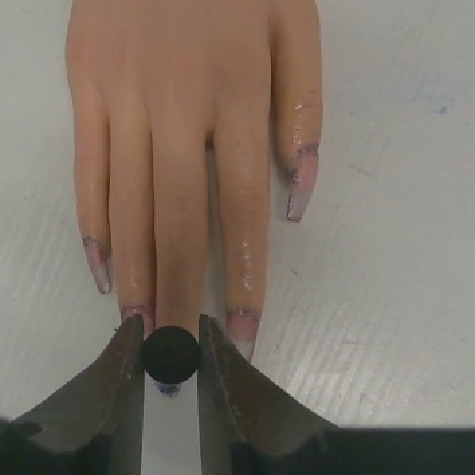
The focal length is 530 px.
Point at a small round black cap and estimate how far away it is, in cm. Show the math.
Pixel: (171, 349)
Opposite edges: (170, 326), (170, 384)
Apparent span = 384 − 326 = 58 px
True span ≈ 1.4 cm
Distance from the camera = focal length × true span / apparent span = 530 × 1.4 / 58 = 12.8 cm
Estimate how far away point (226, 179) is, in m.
0.167
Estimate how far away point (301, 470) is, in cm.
3.6
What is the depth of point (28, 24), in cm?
20.0
